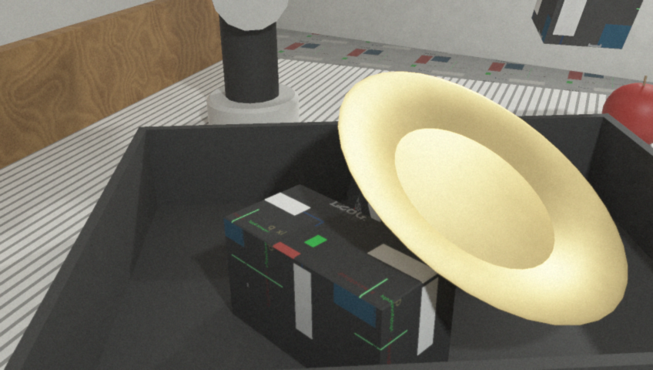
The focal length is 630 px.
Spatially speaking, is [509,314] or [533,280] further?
[509,314]

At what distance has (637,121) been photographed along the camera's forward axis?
639 millimetres

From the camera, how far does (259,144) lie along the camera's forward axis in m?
0.533

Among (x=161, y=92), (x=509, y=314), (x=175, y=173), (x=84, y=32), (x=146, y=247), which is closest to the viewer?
(x=509, y=314)

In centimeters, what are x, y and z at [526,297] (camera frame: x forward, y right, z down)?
(33.1, 10.4, 5.8)

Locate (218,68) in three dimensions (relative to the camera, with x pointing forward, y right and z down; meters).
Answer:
(0.941, -0.161, -0.172)

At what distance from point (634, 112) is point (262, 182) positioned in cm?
38.3

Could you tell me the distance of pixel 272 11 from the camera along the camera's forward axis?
2.127 feet

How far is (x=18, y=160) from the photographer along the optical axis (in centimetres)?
65.3

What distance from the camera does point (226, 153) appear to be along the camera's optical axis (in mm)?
535

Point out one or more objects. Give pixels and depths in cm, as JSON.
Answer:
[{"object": "box", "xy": [334, 284], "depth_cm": 32.7}, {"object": "plate", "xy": [483, 198], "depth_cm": 39.4}]

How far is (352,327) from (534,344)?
13.4 cm

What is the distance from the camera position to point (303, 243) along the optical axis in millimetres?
358

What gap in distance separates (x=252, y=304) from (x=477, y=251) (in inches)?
5.59

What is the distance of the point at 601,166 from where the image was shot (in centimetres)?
54.6

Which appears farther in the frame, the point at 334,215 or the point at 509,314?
the point at 509,314

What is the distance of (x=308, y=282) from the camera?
0.343 metres

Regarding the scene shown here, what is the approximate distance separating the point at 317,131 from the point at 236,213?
0.161 m
